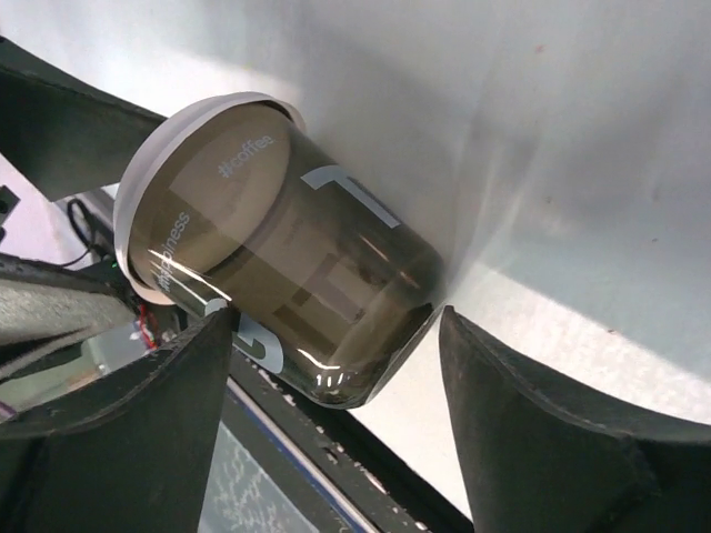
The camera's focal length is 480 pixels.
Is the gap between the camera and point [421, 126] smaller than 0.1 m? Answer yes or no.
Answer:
No
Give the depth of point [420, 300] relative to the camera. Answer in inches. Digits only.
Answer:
5.8
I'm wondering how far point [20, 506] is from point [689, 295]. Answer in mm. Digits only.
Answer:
143
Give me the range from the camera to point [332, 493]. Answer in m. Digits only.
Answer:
0.323
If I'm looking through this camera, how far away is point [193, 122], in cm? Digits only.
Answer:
14.5
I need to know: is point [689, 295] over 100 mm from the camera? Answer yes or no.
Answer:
Yes
